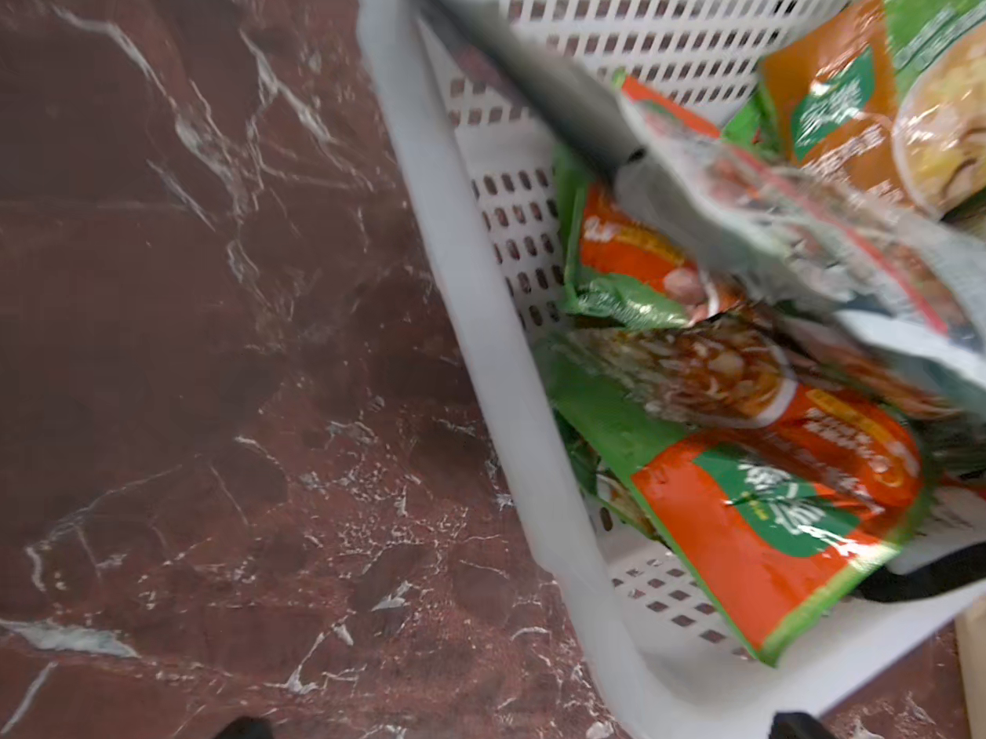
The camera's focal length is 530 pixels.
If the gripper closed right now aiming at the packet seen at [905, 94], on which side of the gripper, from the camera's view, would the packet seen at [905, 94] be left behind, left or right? Right
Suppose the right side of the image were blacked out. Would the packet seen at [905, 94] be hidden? Yes
